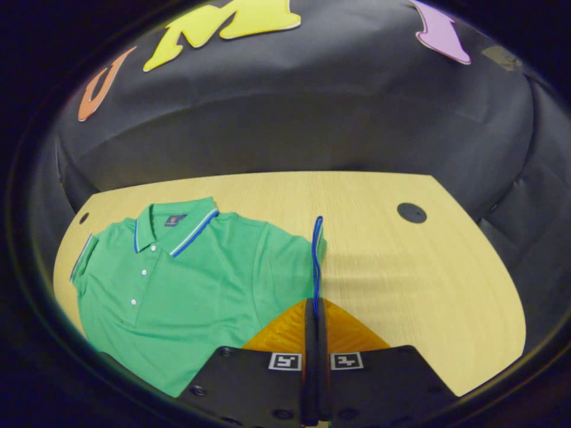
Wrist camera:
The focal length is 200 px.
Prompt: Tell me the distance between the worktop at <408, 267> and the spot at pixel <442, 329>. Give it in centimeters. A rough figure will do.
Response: 10 cm

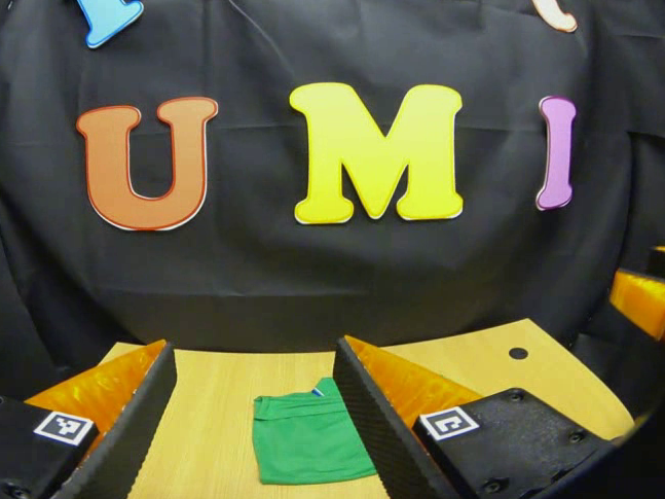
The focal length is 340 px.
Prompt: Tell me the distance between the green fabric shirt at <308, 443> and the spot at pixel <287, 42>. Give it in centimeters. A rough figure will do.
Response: 80 cm

